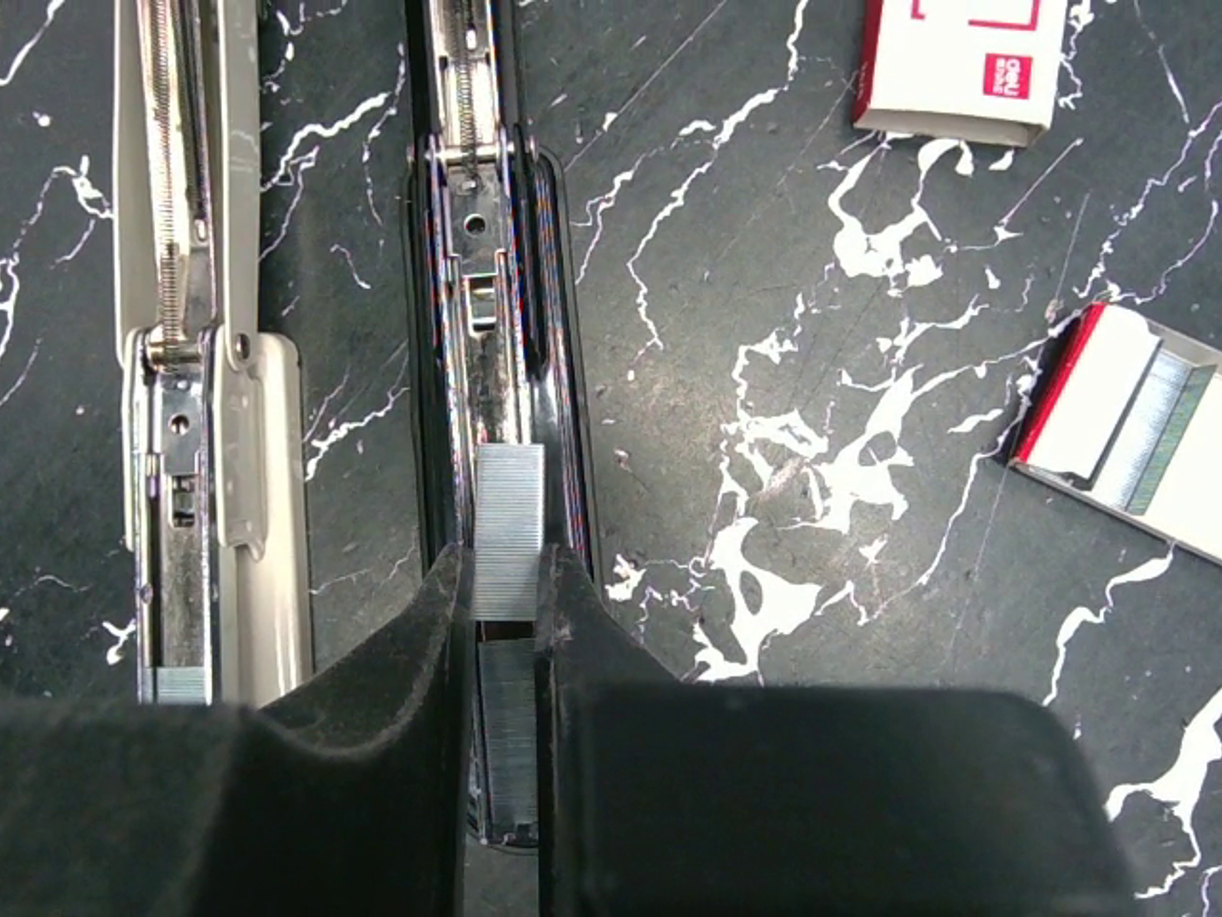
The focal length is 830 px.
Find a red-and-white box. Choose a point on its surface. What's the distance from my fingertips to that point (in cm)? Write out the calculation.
Where the fingertips would meet: pixel (511, 565), depth ≈ 14.9 cm
Red-and-white box: pixel (961, 56), depth ≈ 17.5 cm
Forward = object depth − fingertip depth = 17.5 − 14.9 = 2.6 cm
Right of the fingertips ≈ 9.5 cm
Down from the fingertips ≈ -10.5 cm
Distance = √(forward² + right² + down²) = √(2.6² + 9.5² + (-10.5)²) = 14.4 cm
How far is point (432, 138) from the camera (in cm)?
16.8
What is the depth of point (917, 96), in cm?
17.5
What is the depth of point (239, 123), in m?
0.179
